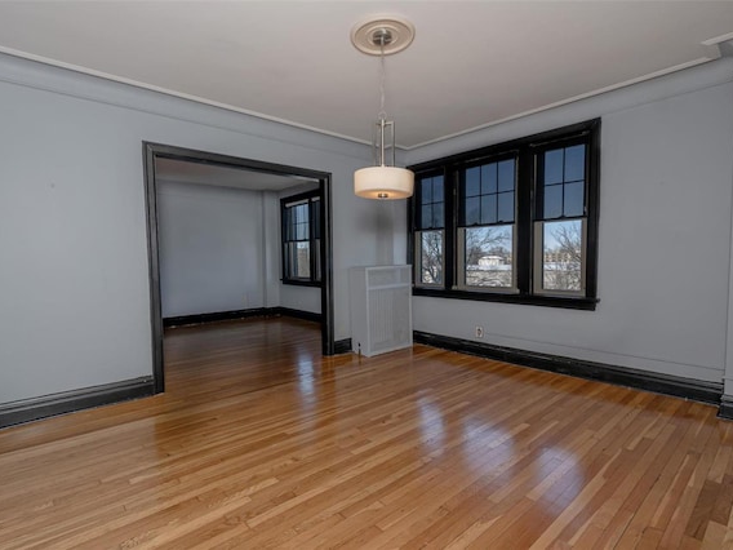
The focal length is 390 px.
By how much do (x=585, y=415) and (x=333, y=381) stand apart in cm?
219

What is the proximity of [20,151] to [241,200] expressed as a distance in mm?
4880

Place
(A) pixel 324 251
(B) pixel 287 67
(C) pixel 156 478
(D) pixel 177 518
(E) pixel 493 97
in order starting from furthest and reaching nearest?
1. (A) pixel 324 251
2. (E) pixel 493 97
3. (B) pixel 287 67
4. (C) pixel 156 478
5. (D) pixel 177 518

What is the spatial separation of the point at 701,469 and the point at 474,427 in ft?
4.16

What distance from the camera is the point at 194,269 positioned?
7.23 m

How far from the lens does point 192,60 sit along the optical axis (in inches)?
111

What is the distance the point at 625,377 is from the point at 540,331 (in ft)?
2.84

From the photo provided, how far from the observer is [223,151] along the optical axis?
3.90 m

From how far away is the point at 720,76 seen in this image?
301 cm

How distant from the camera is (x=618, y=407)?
3103 millimetres

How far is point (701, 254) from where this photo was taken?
3.15 meters

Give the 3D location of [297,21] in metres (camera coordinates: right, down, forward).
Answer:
(-0.42, -1.54, 2.36)

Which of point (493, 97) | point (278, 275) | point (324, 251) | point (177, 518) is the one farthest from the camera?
point (278, 275)

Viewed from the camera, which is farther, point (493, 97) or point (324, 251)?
point (324, 251)

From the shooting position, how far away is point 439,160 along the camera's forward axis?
16.6ft

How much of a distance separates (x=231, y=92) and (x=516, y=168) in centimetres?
303

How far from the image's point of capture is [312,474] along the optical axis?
2.22 meters

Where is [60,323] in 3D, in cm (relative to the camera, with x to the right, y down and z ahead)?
(-244, 39, 308)

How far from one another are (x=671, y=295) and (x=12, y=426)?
17.5 feet

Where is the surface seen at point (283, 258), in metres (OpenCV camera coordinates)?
(-1.72, -0.33, 7.98)

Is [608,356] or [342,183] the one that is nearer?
[608,356]

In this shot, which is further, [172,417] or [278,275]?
[278,275]

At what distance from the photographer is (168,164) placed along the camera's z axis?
5.67 meters
